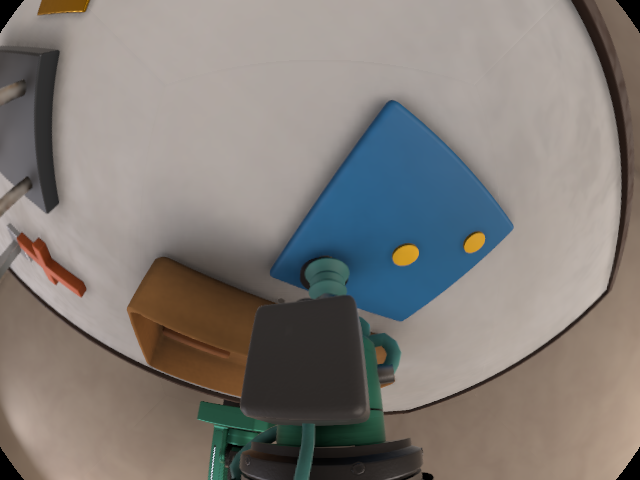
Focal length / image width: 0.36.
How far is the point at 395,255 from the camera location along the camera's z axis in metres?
0.125

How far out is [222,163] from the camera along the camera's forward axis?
101mm

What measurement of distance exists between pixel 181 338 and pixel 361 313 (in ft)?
0.616

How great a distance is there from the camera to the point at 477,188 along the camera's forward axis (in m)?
0.099

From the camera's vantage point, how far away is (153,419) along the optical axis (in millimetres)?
957

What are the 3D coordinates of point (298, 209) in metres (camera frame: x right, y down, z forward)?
(-0.011, -0.016, 0.118)

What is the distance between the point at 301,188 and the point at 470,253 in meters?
0.114

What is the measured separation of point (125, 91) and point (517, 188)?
0.231 meters

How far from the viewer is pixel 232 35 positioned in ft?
0.206

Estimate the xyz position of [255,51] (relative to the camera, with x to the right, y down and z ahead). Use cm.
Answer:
(-2.6, -7.7, 6.9)

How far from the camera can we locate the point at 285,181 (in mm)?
108

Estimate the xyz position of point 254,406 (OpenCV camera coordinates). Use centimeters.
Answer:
(-1.6, 4.0, 4.4)

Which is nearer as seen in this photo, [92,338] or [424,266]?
[424,266]

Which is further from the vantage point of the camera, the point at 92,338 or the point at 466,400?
the point at 466,400

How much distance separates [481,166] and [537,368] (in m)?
1.842

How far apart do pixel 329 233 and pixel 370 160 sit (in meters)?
0.043

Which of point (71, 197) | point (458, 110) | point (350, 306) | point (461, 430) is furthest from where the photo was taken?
point (461, 430)

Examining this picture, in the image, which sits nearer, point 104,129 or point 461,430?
point 104,129

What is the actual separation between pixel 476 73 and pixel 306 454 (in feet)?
0.499

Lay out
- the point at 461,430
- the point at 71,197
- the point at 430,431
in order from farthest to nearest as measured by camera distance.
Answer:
the point at 430,431 → the point at 461,430 → the point at 71,197

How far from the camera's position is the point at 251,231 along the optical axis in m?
0.127

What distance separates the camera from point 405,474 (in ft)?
0.115

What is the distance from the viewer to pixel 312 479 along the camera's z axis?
0.109ft
